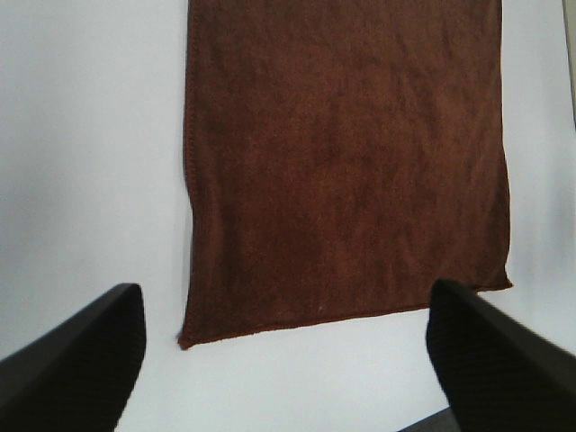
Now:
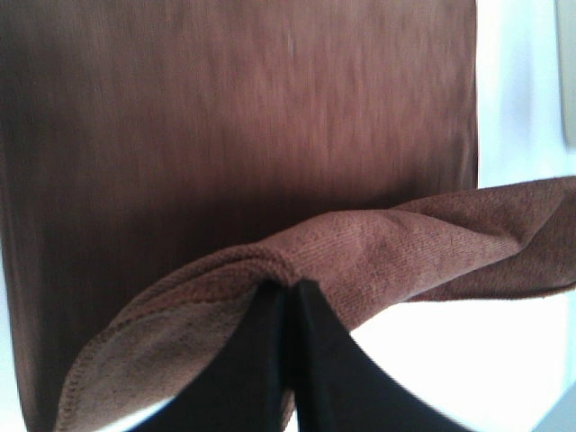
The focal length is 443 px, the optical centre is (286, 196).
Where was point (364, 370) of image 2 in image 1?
on the gripper
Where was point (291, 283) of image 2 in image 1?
on the gripper
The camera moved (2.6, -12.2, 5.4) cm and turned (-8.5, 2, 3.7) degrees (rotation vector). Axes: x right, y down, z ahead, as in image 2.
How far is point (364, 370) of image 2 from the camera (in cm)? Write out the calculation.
Match in image 1: it moves with the camera, so can't triangulate
Depth ~ 7.7 cm
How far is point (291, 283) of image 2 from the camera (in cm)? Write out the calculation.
Match in image 1: it moves with the camera, so can't triangulate
Depth ~ 11.4 cm
